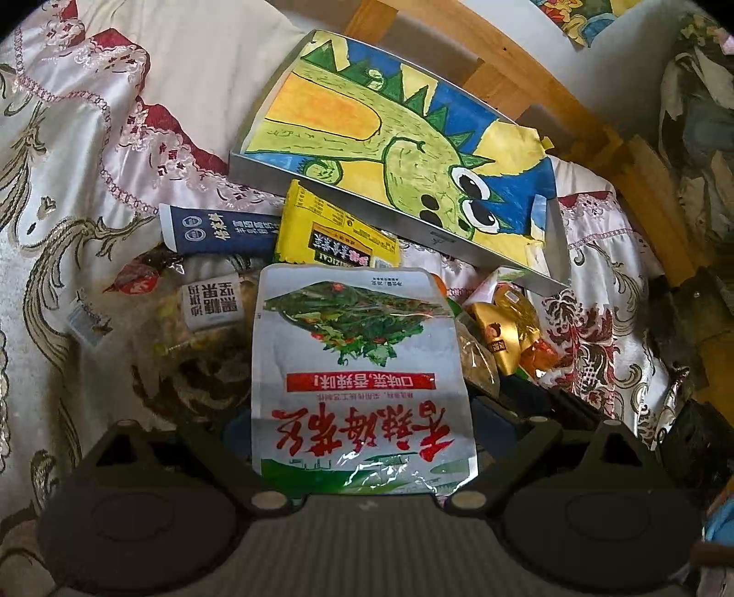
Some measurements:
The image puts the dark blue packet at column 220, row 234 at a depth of 18.0 cm.
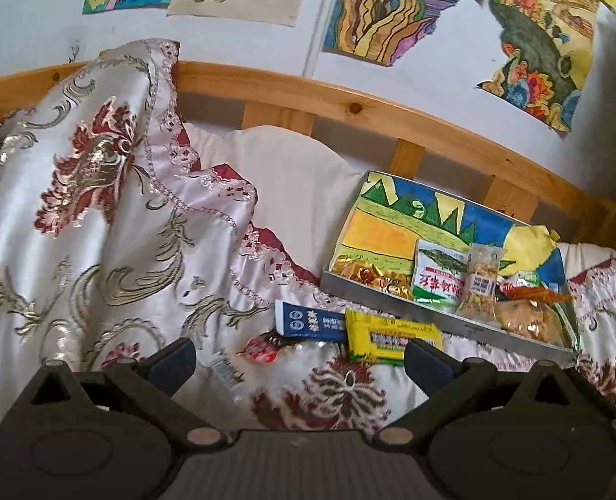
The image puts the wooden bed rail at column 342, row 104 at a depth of 48.1 cm.
